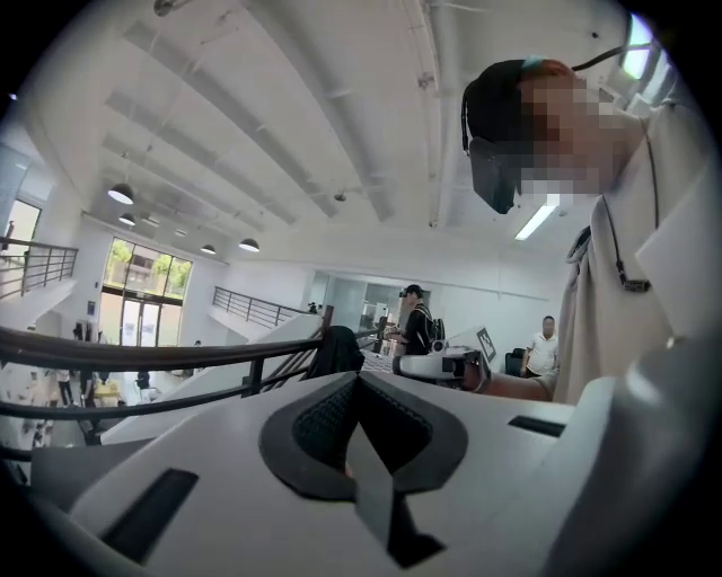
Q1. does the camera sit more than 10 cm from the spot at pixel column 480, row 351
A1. Yes.

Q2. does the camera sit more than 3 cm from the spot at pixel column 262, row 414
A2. Yes.

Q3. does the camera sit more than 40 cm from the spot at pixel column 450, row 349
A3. No.

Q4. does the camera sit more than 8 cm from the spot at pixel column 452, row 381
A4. Yes.

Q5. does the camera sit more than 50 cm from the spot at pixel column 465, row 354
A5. No.

